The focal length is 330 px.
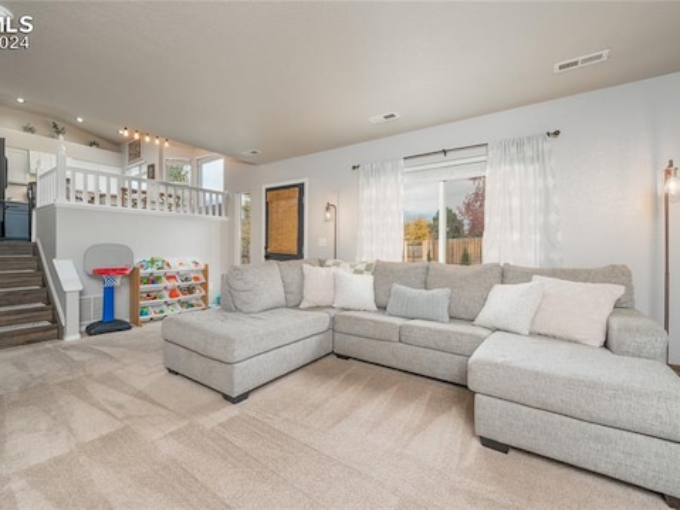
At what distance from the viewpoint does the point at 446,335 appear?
271 cm

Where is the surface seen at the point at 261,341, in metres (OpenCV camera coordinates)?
(-0.61, 0.67, 2.45)

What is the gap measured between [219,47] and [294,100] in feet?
3.37

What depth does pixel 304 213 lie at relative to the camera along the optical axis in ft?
17.0

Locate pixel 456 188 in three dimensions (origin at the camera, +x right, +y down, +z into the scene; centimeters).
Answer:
(136, -80, 407)

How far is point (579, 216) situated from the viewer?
337 centimetres

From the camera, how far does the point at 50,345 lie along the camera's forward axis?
3.38 m

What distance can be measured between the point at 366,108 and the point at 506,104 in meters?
1.39

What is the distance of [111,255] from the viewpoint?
4.38m

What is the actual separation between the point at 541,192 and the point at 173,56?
11.7 feet

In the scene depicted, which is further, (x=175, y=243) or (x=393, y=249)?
(x=175, y=243)

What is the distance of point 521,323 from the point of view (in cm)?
266

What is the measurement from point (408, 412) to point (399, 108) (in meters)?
2.89

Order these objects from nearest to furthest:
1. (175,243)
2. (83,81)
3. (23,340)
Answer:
(83,81) < (23,340) < (175,243)

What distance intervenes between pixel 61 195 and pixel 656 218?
657 cm

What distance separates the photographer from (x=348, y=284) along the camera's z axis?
355 cm

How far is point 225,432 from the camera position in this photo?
1.88 metres

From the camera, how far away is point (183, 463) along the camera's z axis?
1584 mm

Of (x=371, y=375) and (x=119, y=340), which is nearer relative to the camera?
(x=371, y=375)

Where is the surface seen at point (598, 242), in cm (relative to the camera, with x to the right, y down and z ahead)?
(238, -12, 330)

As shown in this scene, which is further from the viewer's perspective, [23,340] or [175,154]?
[175,154]

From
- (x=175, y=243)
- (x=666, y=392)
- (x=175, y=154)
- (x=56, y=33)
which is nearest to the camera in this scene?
(x=666, y=392)

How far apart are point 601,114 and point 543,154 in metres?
0.52
